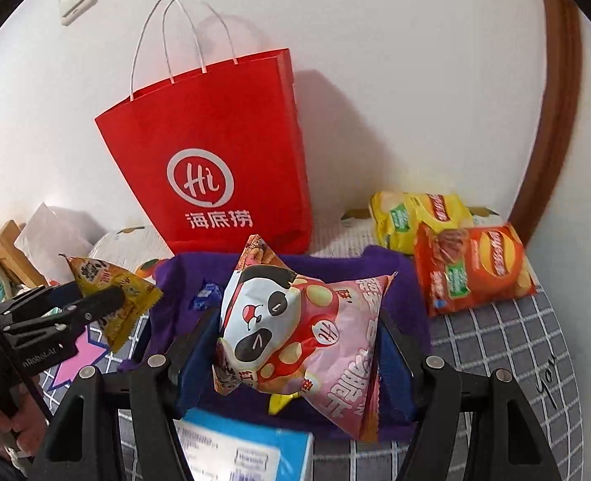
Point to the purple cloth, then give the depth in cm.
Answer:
[407,277], 27.7 cm

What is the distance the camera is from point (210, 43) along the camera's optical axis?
25.5cm

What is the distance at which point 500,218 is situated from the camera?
37.7 cm

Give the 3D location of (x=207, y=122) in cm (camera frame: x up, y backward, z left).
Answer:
(11.6, -22.1, 8.6)

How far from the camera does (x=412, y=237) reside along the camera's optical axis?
325 mm

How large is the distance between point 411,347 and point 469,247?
25.5 centimetres

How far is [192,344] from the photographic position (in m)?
0.08

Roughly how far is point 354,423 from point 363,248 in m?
0.31

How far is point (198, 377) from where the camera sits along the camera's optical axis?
0.247 ft

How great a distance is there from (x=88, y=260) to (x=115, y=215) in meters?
0.41

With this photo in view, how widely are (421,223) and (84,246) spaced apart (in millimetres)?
705

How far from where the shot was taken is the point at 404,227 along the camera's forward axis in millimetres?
326

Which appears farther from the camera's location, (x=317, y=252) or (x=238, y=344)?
(x=317, y=252)

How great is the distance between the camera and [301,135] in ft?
1.09

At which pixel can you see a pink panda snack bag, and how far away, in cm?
(304,336), 9.1 cm

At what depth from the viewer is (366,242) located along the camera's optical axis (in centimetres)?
38.2

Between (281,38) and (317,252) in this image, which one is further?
(317,252)

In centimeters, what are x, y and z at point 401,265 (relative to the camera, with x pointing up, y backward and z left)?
(-3.0, -28.8, -12.8)

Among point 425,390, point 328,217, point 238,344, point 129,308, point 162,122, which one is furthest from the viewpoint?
point 328,217

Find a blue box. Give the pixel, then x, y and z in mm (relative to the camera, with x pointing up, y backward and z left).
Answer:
[245, 460], at (-179, -147, 41)
